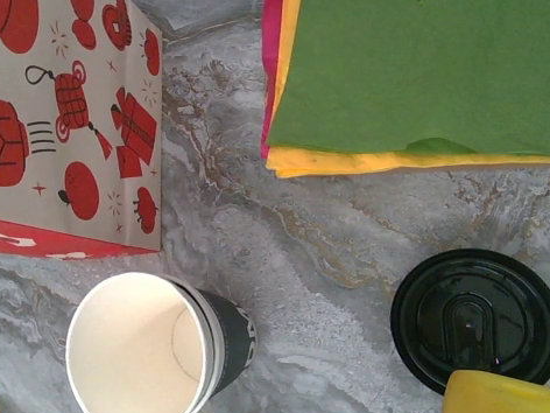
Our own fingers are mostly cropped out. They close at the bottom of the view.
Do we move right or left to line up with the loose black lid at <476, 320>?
right

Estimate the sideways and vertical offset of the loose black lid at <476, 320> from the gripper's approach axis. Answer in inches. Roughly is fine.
right: 6 inches / down: 4 inches

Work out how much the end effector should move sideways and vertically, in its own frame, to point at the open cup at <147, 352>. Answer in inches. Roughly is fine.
left: 2 inches / down: 6 inches

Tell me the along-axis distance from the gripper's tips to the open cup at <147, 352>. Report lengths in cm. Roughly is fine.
approx. 18 centimeters

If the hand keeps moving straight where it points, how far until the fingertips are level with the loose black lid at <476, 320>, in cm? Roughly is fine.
approx. 16 centimeters

